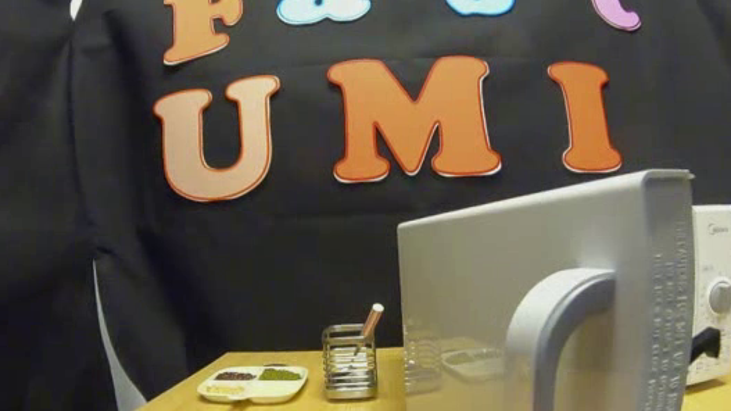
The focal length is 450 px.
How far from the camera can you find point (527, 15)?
0.98 m

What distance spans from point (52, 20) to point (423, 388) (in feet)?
4.32

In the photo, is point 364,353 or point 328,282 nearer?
point 364,353

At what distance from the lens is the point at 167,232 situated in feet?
3.15

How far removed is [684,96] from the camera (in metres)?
0.91

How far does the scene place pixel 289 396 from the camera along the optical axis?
1.949 feet

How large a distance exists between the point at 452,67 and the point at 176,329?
988 millimetres

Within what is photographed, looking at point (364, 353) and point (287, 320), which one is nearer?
point (364, 353)

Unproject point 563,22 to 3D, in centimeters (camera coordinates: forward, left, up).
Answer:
(97.8, -51.1, 54.4)

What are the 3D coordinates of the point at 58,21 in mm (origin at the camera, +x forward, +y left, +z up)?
(931, 838, 623)

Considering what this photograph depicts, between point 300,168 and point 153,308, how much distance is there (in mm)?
540

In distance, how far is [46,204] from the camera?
2.632 ft

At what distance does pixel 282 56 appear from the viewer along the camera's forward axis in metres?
0.98

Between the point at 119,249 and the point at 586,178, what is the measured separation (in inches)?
43.95

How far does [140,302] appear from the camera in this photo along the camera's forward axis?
0.97m

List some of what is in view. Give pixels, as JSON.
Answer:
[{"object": "door handle", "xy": [533, 336]}]

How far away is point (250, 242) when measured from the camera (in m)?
0.95
